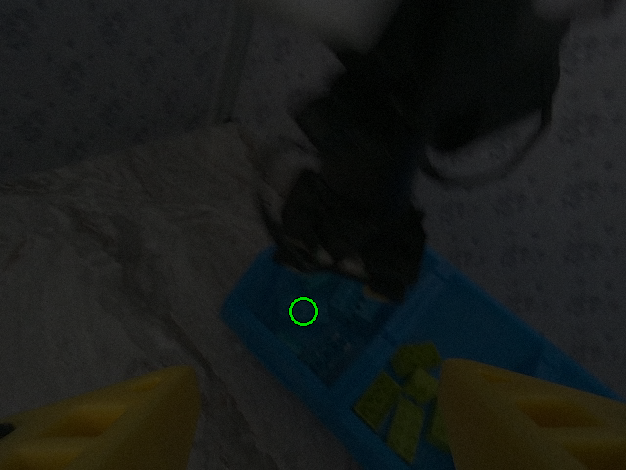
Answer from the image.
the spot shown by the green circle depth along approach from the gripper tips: 31.3cm
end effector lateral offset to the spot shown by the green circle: left 1.3cm
